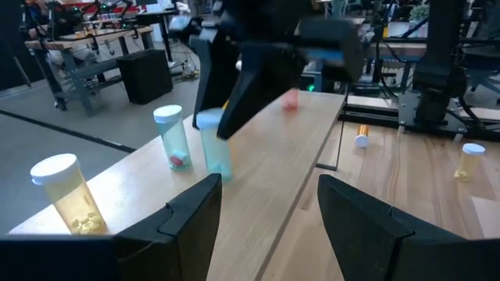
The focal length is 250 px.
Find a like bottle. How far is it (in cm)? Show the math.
Position in the image: (173, 136)
Edges: (166, 106), (177, 169)
Size in pixels = √((177 - 166)² + (169 - 106)²) = 64 px
Real size ≈ 6.5 cm
Distance from the camera = focal length × real size / size in pixels = 250 × 6.5 / 64 = 25.4 cm
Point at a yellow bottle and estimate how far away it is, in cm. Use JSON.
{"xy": [67, 194], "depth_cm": 16.9}
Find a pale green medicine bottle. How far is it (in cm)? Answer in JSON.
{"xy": [215, 152], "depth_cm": 22.8}
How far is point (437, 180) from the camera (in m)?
0.426
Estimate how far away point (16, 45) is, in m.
3.511
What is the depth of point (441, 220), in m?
0.356
